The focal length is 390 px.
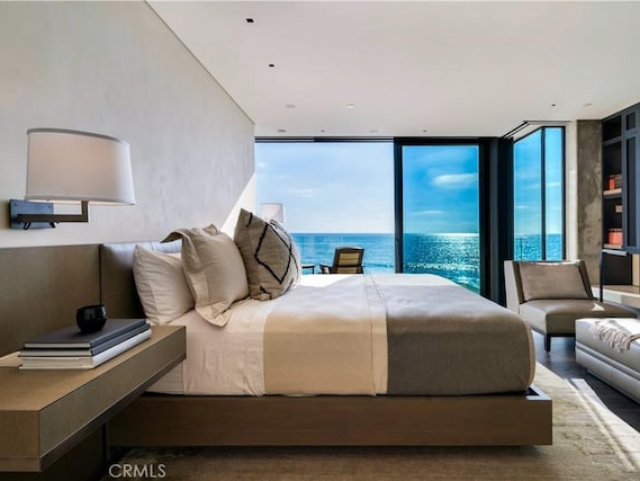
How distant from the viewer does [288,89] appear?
3.92 m

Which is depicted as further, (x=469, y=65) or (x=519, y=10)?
(x=469, y=65)

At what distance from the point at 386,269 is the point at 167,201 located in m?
12.6

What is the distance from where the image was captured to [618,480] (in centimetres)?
172

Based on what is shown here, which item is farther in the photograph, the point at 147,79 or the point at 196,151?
the point at 196,151

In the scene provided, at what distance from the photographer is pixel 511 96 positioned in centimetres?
413

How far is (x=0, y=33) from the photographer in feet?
4.86

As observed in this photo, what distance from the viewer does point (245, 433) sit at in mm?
1898

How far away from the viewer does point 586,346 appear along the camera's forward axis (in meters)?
2.90

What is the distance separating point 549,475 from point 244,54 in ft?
11.2

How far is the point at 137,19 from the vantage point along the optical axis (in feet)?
8.05

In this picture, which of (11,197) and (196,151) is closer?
(11,197)

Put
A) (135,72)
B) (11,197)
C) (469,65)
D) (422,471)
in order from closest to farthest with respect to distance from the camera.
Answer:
1. (11,197)
2. (422,471)
3. (135,72)
4. (469,65)

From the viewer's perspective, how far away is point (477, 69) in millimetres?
3438

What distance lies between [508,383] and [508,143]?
5.25 metres

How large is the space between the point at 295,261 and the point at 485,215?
14.8 ft

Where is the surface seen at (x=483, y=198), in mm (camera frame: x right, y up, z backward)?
(2628, 669, -6166)

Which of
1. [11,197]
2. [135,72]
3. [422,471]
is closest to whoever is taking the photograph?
[11,197]

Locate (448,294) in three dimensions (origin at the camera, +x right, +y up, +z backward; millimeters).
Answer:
(859, -362, -2570)

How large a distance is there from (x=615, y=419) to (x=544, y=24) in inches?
104

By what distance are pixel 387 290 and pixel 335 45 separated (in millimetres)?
1924

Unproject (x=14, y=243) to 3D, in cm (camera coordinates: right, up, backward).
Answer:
(-117, -1, -152)

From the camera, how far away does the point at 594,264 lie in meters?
5.13
